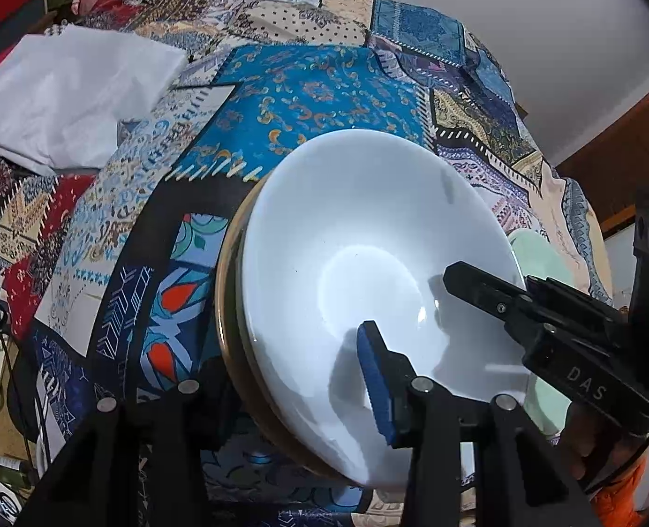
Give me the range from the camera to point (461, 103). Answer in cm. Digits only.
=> 31.6
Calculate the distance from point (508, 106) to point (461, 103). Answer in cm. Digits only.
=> 34.4
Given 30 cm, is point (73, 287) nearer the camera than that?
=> Yep
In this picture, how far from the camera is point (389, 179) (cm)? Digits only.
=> 13.6
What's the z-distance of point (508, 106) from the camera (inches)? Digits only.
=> 19.7
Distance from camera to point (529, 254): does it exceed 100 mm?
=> Yep
